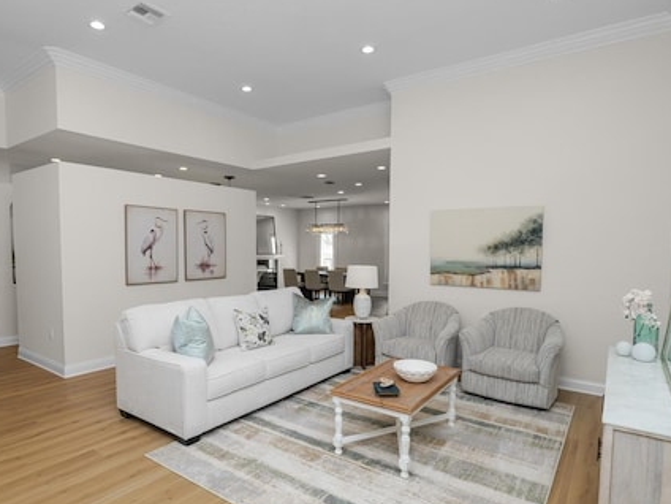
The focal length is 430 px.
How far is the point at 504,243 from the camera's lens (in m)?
4.66

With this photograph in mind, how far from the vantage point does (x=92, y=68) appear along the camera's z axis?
466 centimetres

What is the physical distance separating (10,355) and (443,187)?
19.3ft

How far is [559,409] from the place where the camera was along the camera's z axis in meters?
3.82

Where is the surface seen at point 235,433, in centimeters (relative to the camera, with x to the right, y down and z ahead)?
(-77, 138, 317)

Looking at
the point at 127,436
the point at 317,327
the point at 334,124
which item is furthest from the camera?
the point at 334,124

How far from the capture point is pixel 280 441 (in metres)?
3.05

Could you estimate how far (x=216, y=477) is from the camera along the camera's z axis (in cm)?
256

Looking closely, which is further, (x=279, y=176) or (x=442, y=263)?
(x=279, y=176)

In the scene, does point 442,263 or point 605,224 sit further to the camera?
point 442,263

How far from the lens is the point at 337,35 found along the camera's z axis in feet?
13.9

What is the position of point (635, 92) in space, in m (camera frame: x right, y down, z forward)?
(2.64, -1.40, 4.12)

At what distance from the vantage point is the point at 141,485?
245 centimetres

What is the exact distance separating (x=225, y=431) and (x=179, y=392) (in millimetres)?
526

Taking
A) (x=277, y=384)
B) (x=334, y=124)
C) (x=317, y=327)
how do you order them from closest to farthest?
1. (x=277, y=384)
2. (x=317, y=327)
3. (x=334, y=124)

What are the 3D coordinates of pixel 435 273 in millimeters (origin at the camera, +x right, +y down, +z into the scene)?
(1132, 258, 5017)

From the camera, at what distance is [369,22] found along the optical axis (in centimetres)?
402

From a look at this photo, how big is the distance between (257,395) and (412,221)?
9.11ft

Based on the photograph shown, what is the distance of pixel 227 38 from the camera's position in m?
4.23

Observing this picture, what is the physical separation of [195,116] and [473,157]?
3.65 metres

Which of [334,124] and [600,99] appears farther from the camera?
[334,124]

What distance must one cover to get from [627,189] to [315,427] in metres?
3.48

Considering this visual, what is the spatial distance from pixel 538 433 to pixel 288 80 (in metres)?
4.48
